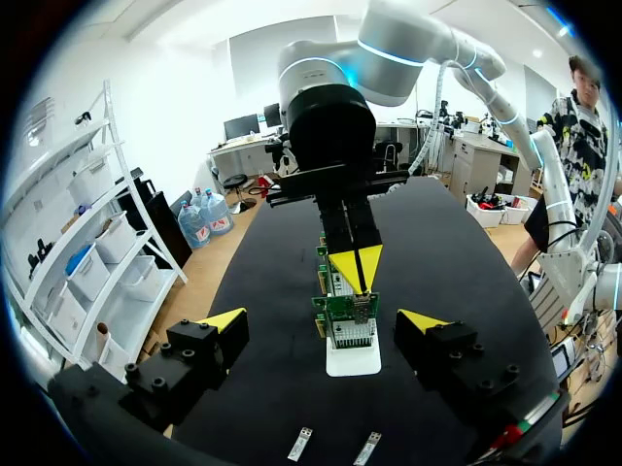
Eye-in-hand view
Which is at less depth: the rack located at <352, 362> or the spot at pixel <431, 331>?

spot at pixel <431, 331>

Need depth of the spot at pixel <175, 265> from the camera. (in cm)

134.7

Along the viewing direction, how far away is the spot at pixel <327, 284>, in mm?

281

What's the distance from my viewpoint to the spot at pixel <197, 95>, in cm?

189.2

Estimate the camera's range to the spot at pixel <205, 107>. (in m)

2.111

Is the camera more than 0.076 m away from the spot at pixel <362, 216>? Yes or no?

yes

